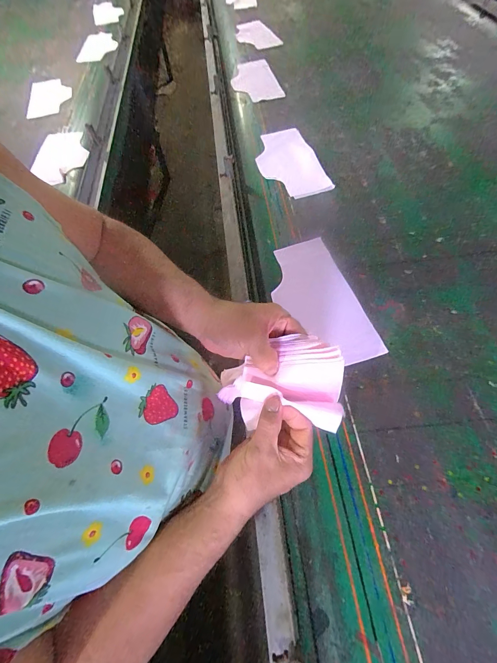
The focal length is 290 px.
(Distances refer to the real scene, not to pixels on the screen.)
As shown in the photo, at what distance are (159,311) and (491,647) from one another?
0.593m

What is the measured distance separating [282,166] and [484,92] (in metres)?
0.788

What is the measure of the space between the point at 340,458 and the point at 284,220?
0.582 m

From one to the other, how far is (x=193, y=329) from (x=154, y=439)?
0.440 feet

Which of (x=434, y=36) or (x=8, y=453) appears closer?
(x=8, y=453)

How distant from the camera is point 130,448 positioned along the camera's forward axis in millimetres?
292

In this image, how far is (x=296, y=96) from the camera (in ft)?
3.676

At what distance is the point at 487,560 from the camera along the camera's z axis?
40.9 cm

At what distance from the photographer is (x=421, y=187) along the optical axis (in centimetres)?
79.4

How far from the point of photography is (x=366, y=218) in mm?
757

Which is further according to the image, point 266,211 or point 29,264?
point 266,211

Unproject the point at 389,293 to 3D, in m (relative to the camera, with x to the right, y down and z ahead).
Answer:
(0.303, -0.081, 0.635)

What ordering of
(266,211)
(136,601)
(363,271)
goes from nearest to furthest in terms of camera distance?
(136,601)
(363,271)
(266,211)

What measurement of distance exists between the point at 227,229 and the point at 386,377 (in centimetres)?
53.8

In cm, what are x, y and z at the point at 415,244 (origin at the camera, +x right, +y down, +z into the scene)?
(39.8, -20.7, 70.0)

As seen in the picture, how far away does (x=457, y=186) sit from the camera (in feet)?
2.540

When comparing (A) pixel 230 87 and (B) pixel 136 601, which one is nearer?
(B) pixel 136 601

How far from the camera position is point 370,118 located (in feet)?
3.267

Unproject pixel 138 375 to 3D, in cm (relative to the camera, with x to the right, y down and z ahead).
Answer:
(-11.0, 4.3, 29.4)

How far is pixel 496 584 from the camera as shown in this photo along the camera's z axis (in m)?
0.395

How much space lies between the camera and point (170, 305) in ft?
1.224

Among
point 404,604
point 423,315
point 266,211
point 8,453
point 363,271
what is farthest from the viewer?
point 266,211

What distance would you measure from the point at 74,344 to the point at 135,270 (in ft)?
0.555
